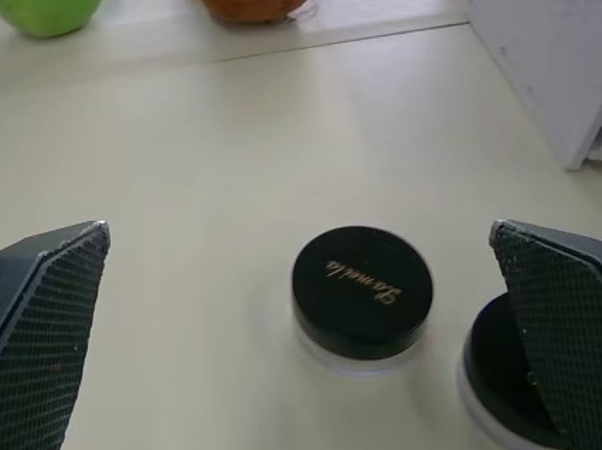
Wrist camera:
**Question:** the compacts near (360, 289) how wide
(in inches) No need to be exact.
**Answer:** About 2 inches.

